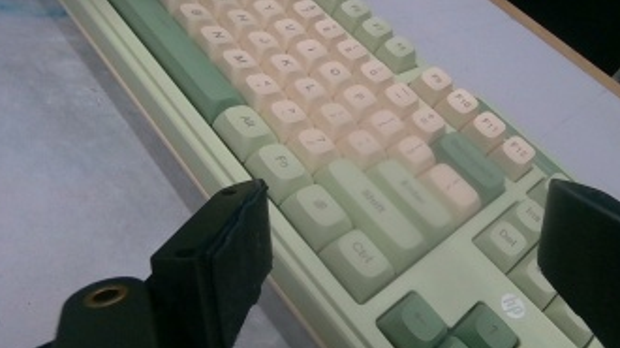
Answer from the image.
1. Would the Ctrl key seen at x=357, y=264 turn out narrow enough for fingers spreading to 1 centimetre?
no
2. Direction check: does moving the Ctrl key seen at x=357, y=264 to the green space bar seen at x=209, y=91 mean going left or right in the image?
left
3. With the Ctrl key seen at x=357, y=264 as the fixed target, is the keyboard seen at x=290, y=94 moved down or up in the image?
down
4. If you start at the Ctrl key seen at x=357, y=264 and move toward the green space bar seen at x=209, y=91 in the picture, do you go down or up?
up
